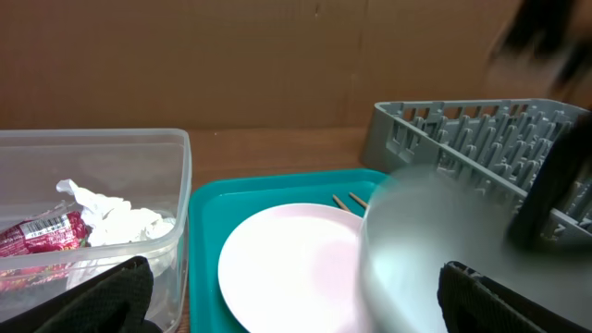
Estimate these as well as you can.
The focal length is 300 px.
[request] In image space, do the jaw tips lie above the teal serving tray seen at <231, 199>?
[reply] No
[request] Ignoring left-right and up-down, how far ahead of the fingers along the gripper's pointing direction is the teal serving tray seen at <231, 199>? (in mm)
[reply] Roughly 270 mm
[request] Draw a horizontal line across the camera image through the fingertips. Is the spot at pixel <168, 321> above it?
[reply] No
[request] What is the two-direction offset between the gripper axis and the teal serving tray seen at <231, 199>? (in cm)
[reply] 8.7 cm to the left, 14.2 cm down
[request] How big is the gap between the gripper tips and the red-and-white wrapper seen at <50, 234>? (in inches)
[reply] Roughly 11.2 in
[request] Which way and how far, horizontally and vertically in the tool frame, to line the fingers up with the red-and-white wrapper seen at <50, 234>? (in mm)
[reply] 223 mm to the left, 101 mm down
